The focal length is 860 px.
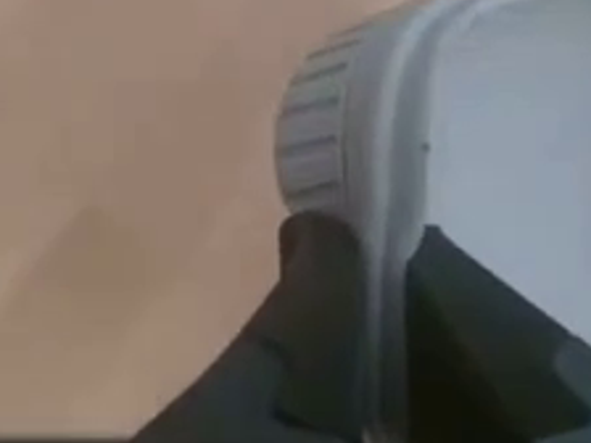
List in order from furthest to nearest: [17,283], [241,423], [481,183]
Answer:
[17,283] > [481,183] > [241,423]

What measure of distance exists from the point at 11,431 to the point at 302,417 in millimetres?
233

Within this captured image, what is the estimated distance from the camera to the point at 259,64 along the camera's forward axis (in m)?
0.34

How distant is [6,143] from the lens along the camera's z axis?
0.865ft

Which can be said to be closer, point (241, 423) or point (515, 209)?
point (241, 423)

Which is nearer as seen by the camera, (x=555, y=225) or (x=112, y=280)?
(x=555, y=225)

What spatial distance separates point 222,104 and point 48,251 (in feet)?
0.30

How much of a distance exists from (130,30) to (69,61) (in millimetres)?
28

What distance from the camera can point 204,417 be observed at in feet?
0.21

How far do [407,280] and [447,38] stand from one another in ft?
0.13

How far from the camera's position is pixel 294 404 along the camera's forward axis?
6.5 cm

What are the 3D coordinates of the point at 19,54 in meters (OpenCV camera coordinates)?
(-0.087, -0.053, 0.264)

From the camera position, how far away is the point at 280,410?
64 mm

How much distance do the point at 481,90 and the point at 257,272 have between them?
0.22 m

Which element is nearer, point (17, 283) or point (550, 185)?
point (550, 185)

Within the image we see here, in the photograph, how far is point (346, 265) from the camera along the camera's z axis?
93mm

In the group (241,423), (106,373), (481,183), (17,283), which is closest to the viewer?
(241,423)

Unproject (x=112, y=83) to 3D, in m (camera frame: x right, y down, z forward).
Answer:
(-0.063, -0.048, 0.291)

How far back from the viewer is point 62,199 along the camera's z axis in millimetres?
280

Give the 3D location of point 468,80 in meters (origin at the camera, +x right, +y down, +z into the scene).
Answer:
(0.027, -0.022, 0.133)

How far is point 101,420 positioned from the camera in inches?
11.76

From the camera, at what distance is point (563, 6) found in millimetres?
144

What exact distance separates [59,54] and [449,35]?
0.19 metres
